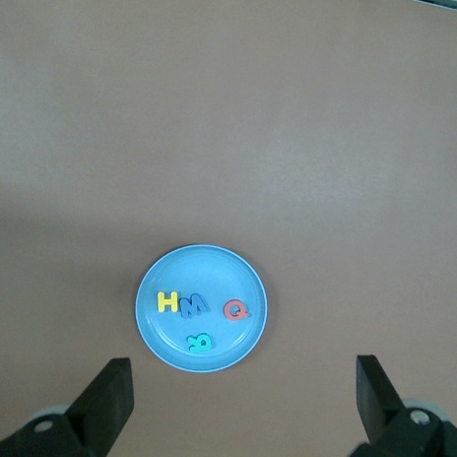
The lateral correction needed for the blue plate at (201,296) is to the left.
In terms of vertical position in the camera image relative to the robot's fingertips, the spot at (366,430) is further down.
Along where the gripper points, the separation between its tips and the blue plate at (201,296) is 421 mm.
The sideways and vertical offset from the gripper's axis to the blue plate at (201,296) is 92 mm left and 106 mm down.
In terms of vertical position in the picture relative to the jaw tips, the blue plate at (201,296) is further up.
